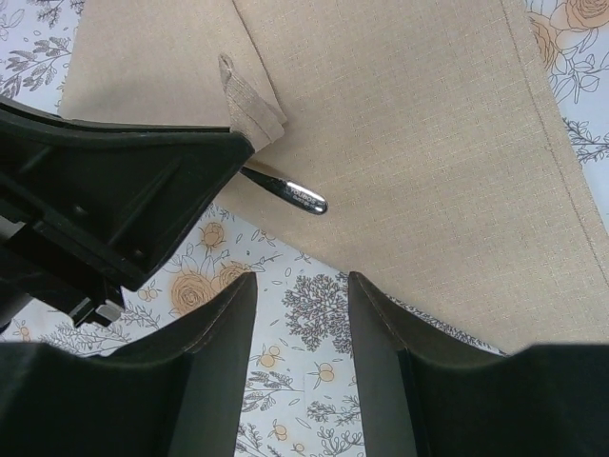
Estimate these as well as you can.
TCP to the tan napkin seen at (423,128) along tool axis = 0.120 m.
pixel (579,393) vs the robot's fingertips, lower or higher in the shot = Lower.
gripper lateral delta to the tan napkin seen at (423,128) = Right: 0.075 m.
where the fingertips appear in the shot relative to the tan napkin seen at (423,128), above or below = Below.
